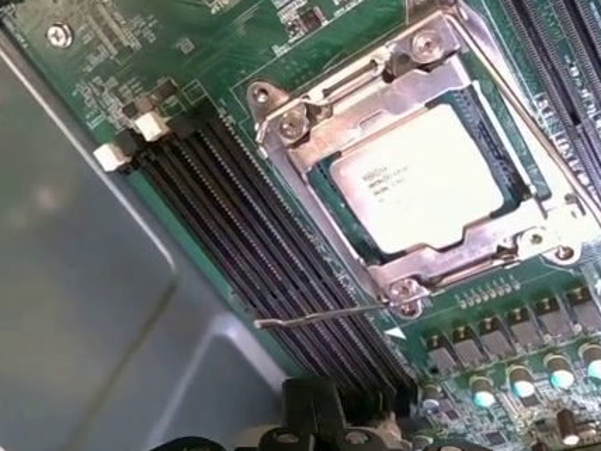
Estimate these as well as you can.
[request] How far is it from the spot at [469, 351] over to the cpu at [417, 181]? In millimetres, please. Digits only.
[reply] 72
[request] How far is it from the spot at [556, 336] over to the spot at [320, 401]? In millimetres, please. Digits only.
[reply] 109
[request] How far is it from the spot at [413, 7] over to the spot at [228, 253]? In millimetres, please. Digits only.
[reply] 107
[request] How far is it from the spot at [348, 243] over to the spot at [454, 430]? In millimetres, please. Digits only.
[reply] 104
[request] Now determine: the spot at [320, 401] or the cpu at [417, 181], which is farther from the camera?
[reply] cpu at [417, 181]
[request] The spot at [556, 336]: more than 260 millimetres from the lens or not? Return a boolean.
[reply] False
